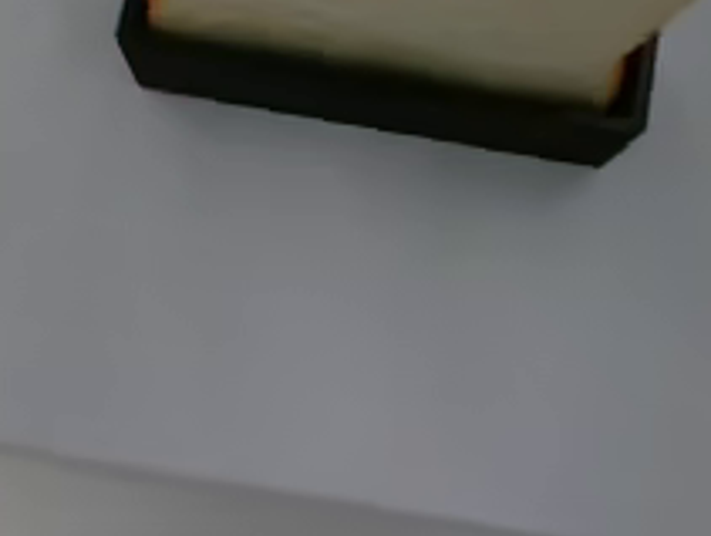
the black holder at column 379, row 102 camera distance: 24 centimetres
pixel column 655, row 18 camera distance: 20 centimetres
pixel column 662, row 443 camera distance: 25 centimetres
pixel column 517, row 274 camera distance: 25 centimetres
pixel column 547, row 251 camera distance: 25 centimetres
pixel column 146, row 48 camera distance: 23 centimetres
